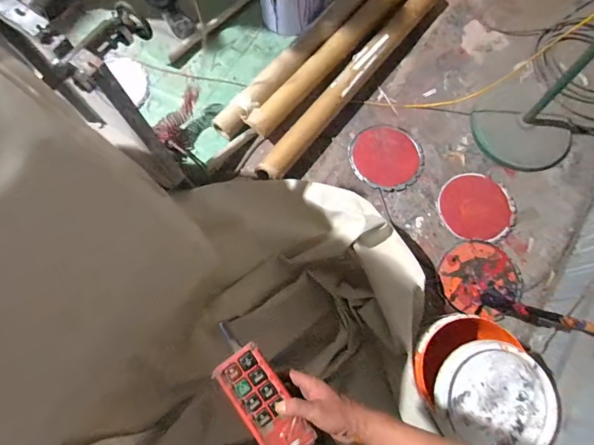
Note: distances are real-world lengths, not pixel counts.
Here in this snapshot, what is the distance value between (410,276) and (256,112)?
0.887m

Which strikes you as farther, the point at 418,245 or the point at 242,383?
the point at 418,245

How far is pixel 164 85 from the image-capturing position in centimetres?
175.8

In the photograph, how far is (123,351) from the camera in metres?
1.166

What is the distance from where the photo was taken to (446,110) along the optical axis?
1.736 meters

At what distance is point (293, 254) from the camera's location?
138.0 centimetres

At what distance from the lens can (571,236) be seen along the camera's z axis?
160.8 centimetres

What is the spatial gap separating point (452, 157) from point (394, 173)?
25.3 cm

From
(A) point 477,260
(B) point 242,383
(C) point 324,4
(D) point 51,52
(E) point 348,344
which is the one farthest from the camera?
(C) point 324,4

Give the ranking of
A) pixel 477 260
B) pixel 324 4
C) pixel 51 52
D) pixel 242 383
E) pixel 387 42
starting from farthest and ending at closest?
pixel 324 4 > pixel 387 42 > pixel 477 260 > pixel 51 52 > pixel 242 383

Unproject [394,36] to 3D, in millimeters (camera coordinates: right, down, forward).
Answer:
(434, -831, 1691)

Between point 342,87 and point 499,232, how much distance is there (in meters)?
0.907

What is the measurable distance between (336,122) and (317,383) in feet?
4.296

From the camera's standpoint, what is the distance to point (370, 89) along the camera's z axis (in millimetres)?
1678

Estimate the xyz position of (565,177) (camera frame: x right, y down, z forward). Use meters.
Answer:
(1.213, -0.202, 1.715)

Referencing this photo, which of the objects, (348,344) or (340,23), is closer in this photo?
(348,344)

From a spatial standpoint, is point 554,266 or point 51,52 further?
point 554,266

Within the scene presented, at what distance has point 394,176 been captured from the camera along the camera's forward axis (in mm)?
1724

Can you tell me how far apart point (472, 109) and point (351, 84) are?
0.593 metres

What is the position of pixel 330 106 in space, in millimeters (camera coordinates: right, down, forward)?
(146, -500, 1641)

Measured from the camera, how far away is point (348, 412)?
1.701 ft

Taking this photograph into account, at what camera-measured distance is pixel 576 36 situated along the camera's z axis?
5.915 ft

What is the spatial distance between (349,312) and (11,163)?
3.737 ft
